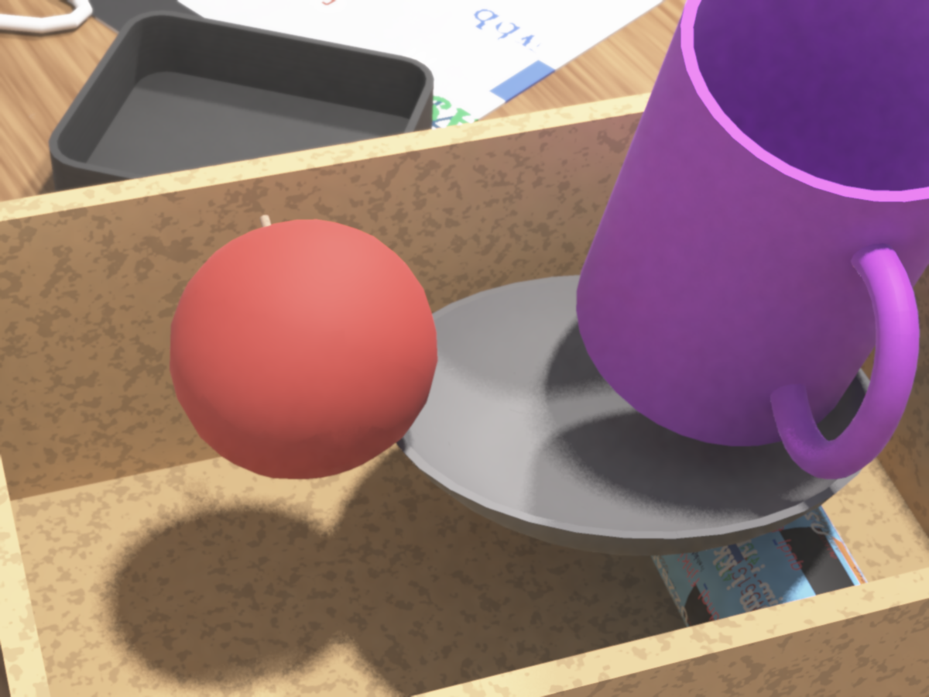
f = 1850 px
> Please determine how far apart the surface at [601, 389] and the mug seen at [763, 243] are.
~5.4 inches
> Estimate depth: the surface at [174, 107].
About 29.2 inches from the camera.
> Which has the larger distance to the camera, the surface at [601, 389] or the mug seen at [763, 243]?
That would be the surface at [601, 389].
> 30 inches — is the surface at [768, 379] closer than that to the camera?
yes
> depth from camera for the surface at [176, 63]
That's 29.7 inches.
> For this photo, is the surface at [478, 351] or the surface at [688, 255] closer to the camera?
The surface at [688, 255], I think.
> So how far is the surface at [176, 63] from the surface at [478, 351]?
It comes to 9.9 inches.
